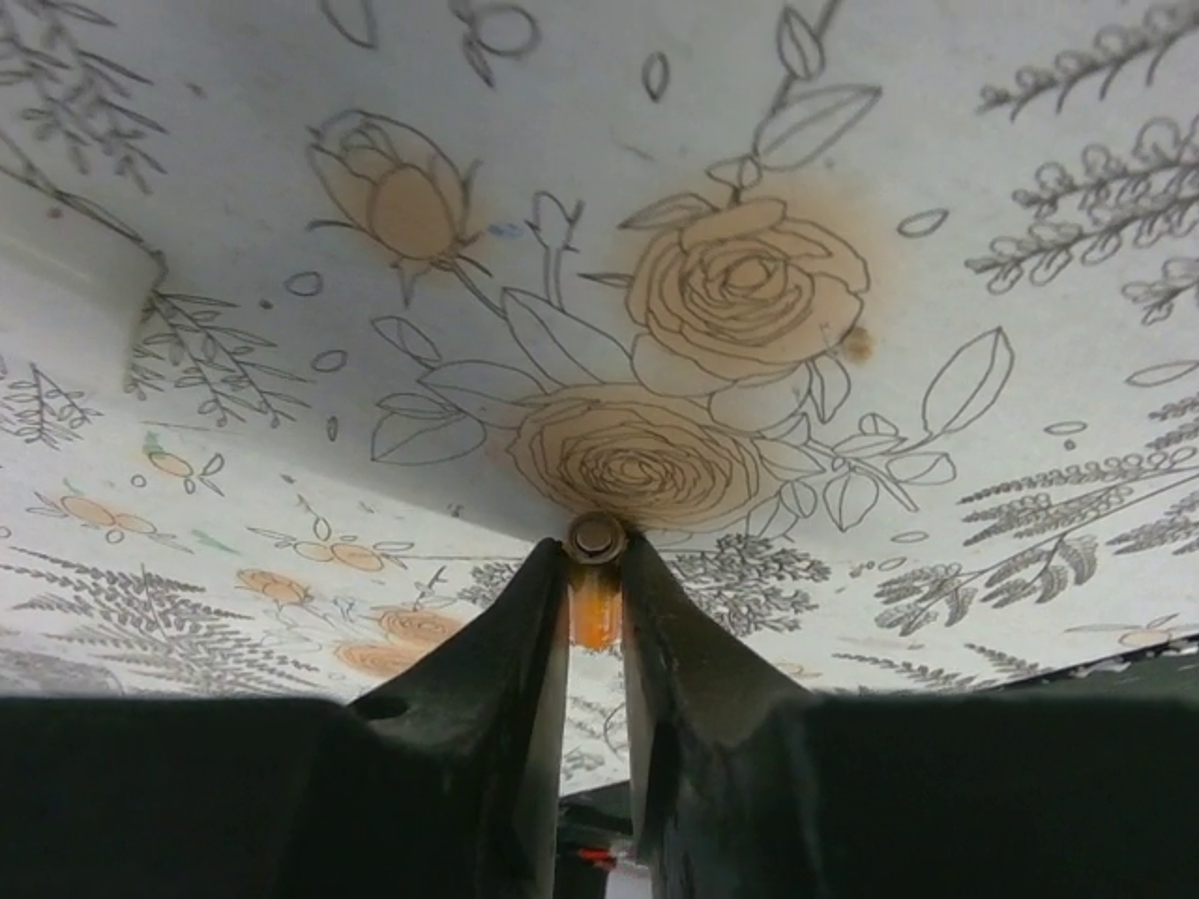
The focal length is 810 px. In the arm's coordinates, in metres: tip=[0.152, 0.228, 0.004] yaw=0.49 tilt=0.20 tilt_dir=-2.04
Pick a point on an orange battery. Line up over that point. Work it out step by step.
Orange battery: at (594, 613)
Where the gripper would land: (599, 544)
Gap right in the picture ≈ 0.001 m
Gap up in the picture ≈ -0.006 m
Picture right, in the arm's axes = (cos(yaw), sin(yaw)) = (cos(0.49), sin(0.49)) = (0.882, 0.471)
Picture up, in the arm's axes = (-sin(yaw), cos(yaw)) = (-0.471, 0.882)
Move = gap right × picture right + gap up × picture up = 0.001 × (0.882, 0.471) + (-0.006) × (-0.471, 0.882) = (0.004, -0.005) m
Target = tip + move = (0.152, 0.228) + (0.004, -0.005) = (0.156, 0.223) m
Distance to move = √(0.004² + (-0.005)²) = 0.006 m
Already lined up (within 0.02 m)? 0.006 < 0.02, so yes
